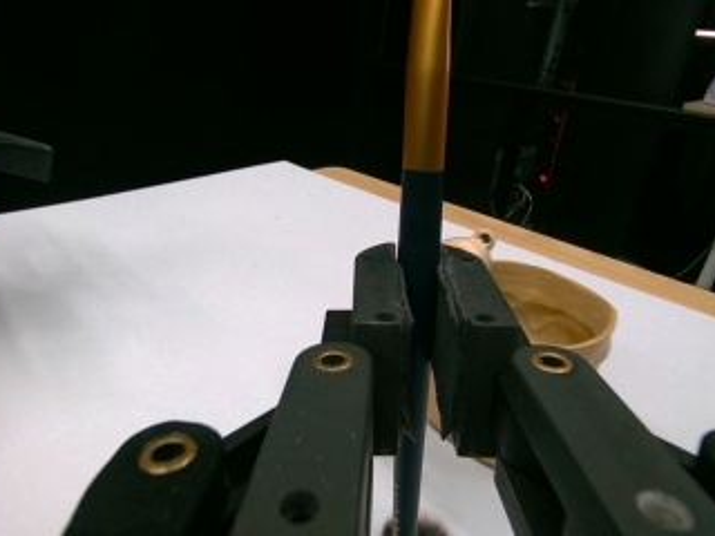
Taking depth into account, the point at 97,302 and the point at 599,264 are 44.6 cm apart.
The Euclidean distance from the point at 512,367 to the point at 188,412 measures 22.4 cm.
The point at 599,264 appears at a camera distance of 47.7 cm.
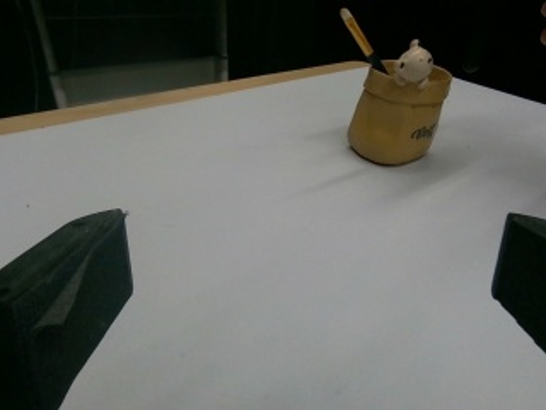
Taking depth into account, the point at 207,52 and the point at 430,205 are 167.8 cm apart.
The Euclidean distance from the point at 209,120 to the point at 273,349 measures 28.8 cm.
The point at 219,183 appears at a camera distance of 30.2 cm.
